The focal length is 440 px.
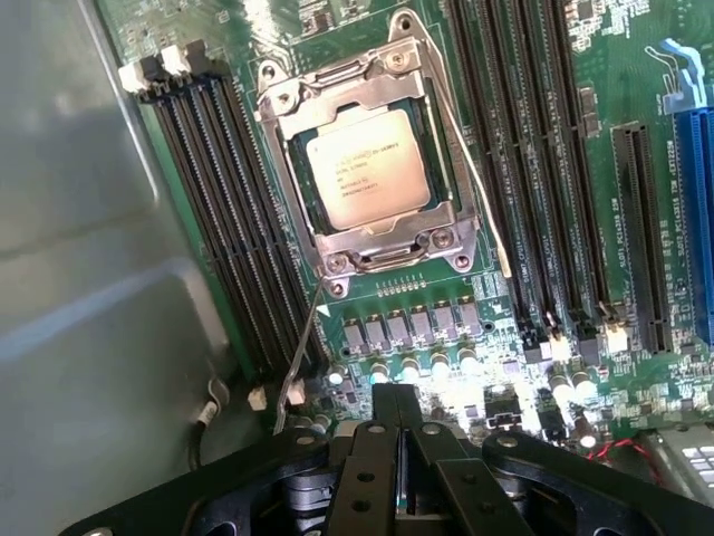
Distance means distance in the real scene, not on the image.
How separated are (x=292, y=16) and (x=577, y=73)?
0.107 metres

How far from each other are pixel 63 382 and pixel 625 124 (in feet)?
0.687

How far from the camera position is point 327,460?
0.336ft

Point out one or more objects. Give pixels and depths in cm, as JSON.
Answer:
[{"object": "cpu cover", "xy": [382, 237], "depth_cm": 18.0}, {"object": "grey case wall", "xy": [89, 279], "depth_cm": 15.2}]

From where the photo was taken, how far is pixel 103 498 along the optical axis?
0.142m

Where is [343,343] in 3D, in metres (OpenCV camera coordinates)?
(-0.006, 0.033, 0.207)

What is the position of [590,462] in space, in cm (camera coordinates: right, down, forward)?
(4.9, 4.0, 9.2)

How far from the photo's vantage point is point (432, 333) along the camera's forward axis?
0.640 ft

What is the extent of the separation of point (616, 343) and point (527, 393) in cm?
4.9

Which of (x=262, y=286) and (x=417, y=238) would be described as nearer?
(x=417, y=238)

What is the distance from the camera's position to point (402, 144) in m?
0.167

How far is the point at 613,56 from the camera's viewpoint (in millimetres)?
152

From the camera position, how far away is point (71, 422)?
5.36 inches

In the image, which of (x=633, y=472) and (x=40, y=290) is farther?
(x=633, y=472)

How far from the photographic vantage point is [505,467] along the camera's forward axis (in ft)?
0.316

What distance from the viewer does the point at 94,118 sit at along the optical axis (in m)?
0.169

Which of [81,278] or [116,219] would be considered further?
[116,219]

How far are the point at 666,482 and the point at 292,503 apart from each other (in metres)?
0.168
